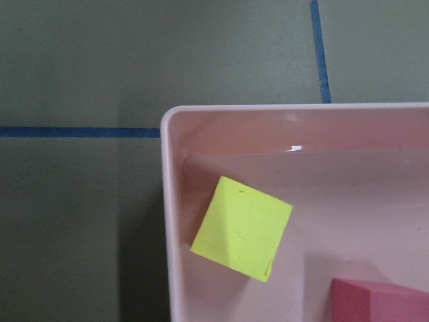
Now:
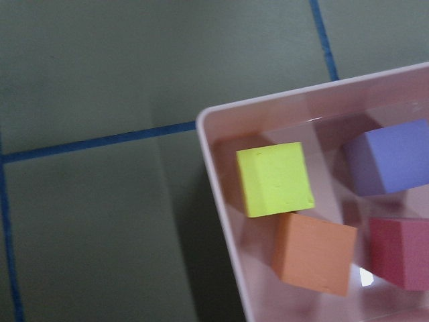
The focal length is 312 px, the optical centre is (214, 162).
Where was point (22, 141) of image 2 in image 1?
out of view
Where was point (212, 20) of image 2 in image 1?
[206, 25]
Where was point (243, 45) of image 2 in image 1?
[236, 59]
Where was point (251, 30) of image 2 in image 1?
[246, 44]
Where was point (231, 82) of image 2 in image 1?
[216, 95]
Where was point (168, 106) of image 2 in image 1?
[139, 107]
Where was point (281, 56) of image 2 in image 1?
[275, 78]
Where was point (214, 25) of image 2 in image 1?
[208, 31]
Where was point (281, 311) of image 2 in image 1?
out of view
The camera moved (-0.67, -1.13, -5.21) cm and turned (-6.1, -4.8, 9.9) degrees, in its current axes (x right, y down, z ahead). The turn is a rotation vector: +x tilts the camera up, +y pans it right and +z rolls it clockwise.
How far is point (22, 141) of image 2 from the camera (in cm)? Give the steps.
Same point in image 1: out of view, so can't triangulate
Estimated depth ≈ 35.2 cm
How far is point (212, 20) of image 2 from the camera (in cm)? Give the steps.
Same point in image 1: (206, 25)
Lens distortion: small
With the camera's turn undone = (206, 25) rotated by (6.1, 4.8, -9.9) degrees = (205, -15)
Disparity in y = -15 − 20 = -35 px
Pixels from centre = -15 − 162 = -177 px
Depth = (focal length × move down − pixels from centre × move ahead) / disparity = (312 × (-1.13) − (-177) × (-5.21)) / (-35) = (-352.56 − 922.17) / (-35) = -1274.73 / (-35) = 36.4 cm
